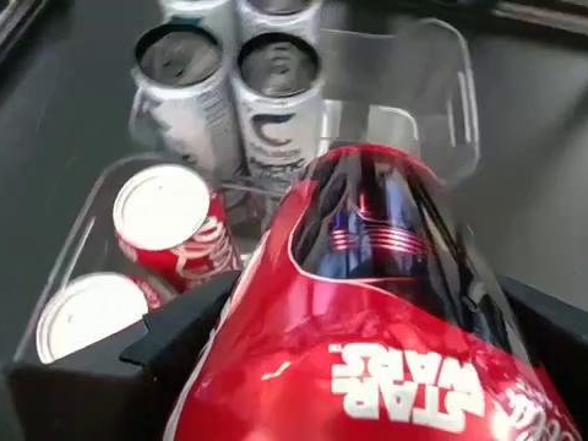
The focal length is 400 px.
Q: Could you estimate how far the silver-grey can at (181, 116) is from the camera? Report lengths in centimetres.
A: 25.2 cm
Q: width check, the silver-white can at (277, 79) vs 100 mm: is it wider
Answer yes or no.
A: No
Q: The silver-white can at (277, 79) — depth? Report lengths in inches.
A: 9.6 in
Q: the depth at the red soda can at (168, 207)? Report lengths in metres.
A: 0.234 m
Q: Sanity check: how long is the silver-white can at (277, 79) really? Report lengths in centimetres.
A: 10.5 cm
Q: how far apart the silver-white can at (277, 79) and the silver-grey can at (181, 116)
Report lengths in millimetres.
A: 66 mm
